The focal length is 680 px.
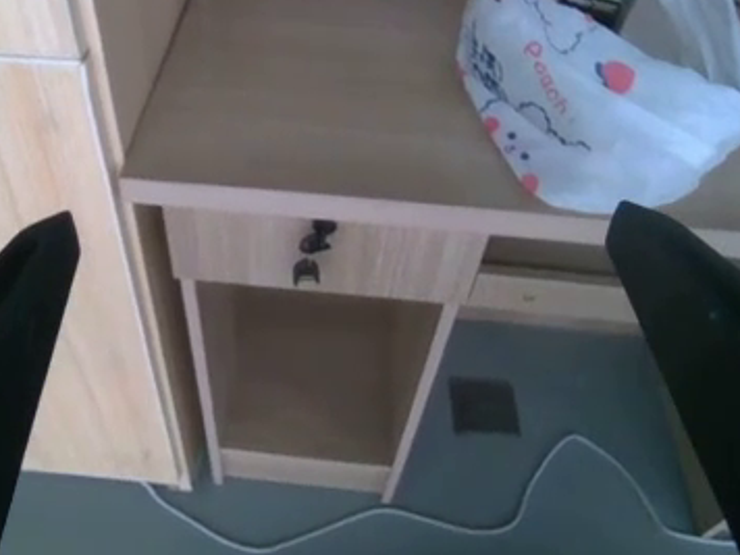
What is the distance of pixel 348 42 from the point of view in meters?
0.660

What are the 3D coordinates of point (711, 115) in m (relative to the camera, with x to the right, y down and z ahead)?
(0.232, -0.112, 0.502)

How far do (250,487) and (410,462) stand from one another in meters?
0.245

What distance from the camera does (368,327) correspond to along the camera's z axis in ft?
3.525

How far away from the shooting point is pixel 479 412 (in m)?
1.122

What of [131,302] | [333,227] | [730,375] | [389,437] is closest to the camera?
[730,375]

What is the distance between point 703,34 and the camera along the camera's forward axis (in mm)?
604

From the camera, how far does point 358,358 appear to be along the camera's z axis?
1.042m

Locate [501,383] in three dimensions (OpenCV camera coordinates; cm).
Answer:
(20.9, 17.3, 115.6)

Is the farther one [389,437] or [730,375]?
[389,437]

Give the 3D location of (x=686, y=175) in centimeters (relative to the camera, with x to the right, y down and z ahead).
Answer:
(22.1, -7.2, 51.7)

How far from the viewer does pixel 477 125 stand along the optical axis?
0.605 meters

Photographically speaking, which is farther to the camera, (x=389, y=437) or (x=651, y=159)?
(x=389, y=437)

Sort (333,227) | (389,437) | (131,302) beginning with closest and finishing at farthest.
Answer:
(333,227) < (131,302) < (389,437)

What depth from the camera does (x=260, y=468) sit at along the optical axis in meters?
0.982

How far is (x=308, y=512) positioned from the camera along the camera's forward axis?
1001mm

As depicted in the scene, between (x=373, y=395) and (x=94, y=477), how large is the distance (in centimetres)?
43.1

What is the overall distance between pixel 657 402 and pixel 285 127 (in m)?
0.872

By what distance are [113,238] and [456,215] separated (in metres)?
0.287

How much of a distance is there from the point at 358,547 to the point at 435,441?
201 millimetres

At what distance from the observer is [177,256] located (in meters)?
0.602

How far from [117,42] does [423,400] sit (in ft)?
1.677

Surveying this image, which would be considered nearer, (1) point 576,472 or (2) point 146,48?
(2) point 146,48
